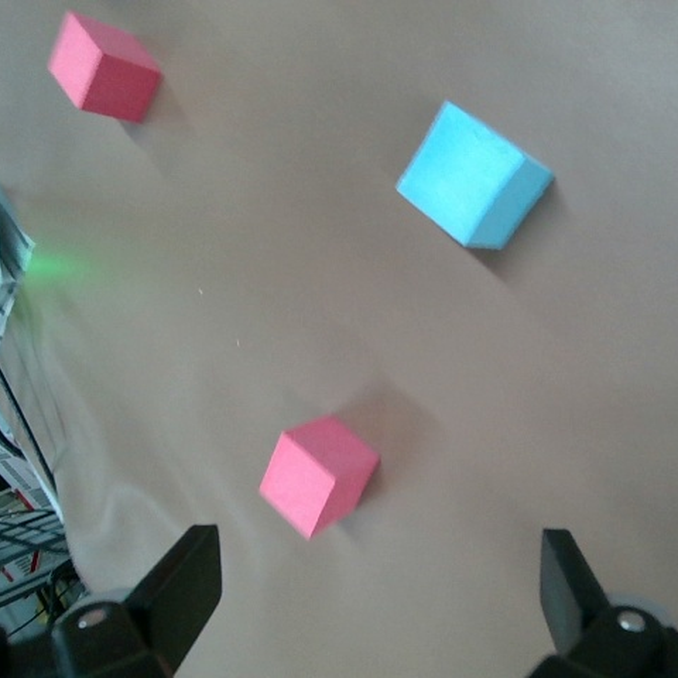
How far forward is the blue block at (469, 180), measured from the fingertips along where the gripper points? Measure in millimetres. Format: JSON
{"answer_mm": 169}
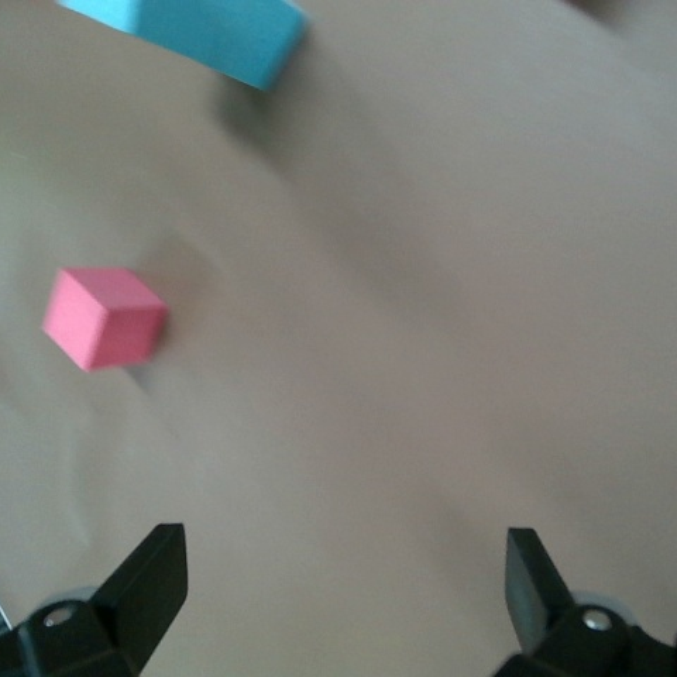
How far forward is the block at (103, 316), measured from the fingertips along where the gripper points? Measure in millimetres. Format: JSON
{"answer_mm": 256}
